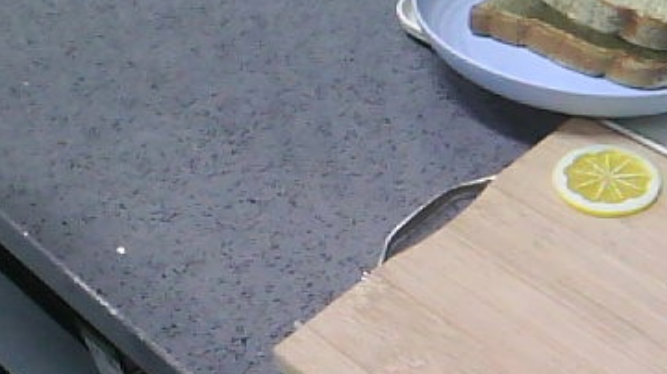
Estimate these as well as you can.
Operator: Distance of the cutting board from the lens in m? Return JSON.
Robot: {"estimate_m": 0.416}
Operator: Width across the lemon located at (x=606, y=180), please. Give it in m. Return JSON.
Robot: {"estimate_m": 0.058}
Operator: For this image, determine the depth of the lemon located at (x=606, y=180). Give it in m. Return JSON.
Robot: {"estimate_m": 0.496}
